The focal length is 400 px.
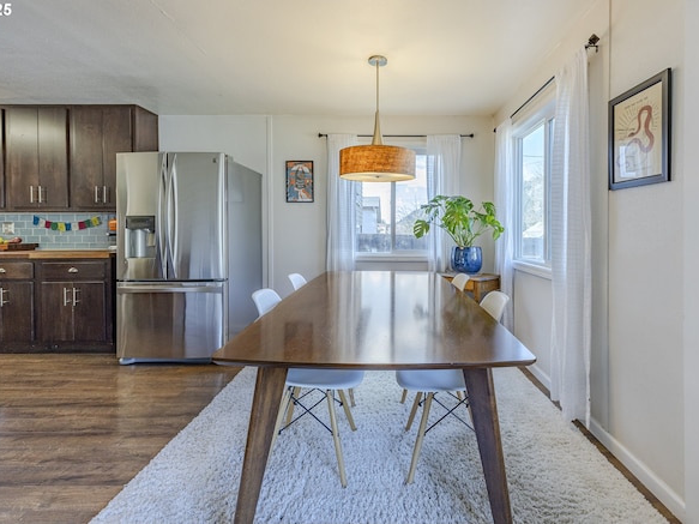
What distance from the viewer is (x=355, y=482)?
5.75 ft

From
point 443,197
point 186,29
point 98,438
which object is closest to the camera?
point 98,438

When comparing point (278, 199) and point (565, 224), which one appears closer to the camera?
point (565, 224)

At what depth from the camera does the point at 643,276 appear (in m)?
1.82

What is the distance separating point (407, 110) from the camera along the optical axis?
422cm

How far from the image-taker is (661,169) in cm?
167

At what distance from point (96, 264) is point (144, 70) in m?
1.77

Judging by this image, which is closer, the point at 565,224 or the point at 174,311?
the point at 565,224

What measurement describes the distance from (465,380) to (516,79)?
3031mm

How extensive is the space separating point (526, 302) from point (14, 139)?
508 cm

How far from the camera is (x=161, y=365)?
136 inches

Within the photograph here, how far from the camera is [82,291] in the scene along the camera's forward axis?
365cm

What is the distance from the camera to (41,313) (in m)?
3.65

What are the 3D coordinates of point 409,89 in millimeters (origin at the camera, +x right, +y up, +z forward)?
(533, 1541, 3595)

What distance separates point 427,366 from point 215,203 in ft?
9.12

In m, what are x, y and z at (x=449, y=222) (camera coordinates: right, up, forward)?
(0.96, 0.38, 3.90)

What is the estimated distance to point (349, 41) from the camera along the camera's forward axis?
2.67m

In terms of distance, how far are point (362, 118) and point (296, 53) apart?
5.31 ft

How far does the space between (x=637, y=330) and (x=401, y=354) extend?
1.37m

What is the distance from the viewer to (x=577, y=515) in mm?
1554

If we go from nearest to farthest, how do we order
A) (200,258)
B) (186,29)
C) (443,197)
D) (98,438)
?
(98,438) < (186,29) < (200,258) < (443,197)

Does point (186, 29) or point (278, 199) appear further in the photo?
point (278, 199)

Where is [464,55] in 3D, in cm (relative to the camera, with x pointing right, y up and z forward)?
(84, 150, 294)
